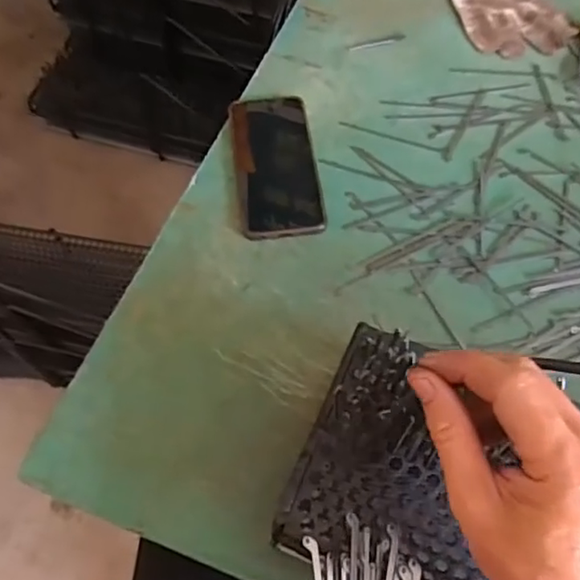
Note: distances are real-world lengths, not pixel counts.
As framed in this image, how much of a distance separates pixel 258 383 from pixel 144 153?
105.6 centimetres

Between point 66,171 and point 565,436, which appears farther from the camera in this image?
point 66,171

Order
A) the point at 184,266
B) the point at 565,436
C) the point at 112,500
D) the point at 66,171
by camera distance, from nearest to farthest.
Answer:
the point at 565,436 → the point at 112,500 → the point at 184,266 → the point at 66,171

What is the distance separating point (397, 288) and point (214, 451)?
0.671 feet

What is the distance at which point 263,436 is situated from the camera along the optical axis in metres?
0.453

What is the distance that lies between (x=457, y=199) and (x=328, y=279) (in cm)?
15.1

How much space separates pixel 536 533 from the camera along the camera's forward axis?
9.07 inches

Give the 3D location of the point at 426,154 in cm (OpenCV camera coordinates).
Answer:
(13.6, -13.4, 59.1)

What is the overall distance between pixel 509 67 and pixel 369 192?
234 mm

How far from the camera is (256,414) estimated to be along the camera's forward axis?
0.461m

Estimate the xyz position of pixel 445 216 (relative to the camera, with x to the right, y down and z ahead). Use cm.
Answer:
(14.4, -6.8, 55.2)

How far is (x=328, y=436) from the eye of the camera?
36.3 centimetres

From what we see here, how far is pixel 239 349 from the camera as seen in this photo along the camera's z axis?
19.12 inches

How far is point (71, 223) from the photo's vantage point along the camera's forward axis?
138.4cm

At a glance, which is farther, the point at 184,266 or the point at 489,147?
the point at 489,147

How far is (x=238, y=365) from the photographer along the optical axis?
1.571 feet

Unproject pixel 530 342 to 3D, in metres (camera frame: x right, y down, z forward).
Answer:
(0.196, 0.043, 0.487)

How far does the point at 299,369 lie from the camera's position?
1.580 feet

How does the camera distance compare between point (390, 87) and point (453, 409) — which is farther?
point (390, 87)

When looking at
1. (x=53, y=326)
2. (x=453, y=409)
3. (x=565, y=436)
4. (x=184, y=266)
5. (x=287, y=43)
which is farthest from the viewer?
(x=53, y=326)

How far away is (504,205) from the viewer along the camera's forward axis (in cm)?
56.0

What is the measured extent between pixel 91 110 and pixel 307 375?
3.674 ft

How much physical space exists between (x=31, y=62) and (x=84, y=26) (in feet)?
1.233
